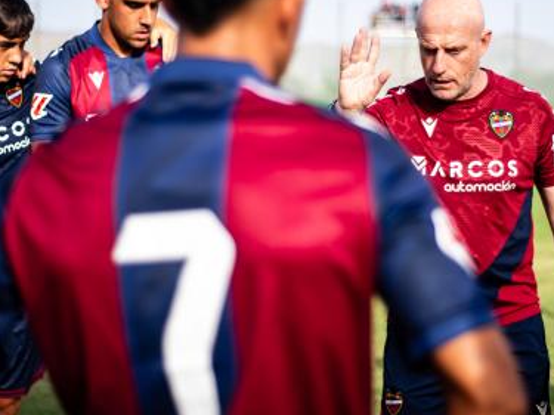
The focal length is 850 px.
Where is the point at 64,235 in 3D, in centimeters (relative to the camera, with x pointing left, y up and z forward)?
(39, -5, 156)

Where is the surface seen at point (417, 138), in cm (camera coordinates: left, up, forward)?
(-74, 37, 450)

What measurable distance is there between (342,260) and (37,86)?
137 inches

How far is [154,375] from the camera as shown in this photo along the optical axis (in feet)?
5.08

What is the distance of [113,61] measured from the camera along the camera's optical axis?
4.62m

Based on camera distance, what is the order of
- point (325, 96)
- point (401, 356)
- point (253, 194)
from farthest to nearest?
point (325, 96)
point (401, 356)
point (253, 194)

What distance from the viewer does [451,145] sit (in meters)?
4.41

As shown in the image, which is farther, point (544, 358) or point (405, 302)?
point (544, 358)

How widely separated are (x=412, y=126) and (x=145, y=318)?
127 inches

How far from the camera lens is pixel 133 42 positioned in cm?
455

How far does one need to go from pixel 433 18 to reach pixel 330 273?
10.4ft

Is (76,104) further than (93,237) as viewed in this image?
Yes

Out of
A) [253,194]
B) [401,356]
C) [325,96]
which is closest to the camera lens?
[253,194]

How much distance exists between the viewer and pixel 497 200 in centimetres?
436

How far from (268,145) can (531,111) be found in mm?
3230

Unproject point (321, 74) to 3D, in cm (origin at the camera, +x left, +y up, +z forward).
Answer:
(-311, 934, 5972)

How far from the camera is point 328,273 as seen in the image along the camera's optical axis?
4.83 ft

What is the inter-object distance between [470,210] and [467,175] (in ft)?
0.60

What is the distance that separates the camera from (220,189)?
1489 millimetres

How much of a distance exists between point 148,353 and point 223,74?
53cm

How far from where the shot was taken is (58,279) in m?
1.56

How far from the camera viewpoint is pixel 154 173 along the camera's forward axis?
152 cm

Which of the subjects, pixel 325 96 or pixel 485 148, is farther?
pixel 325 96
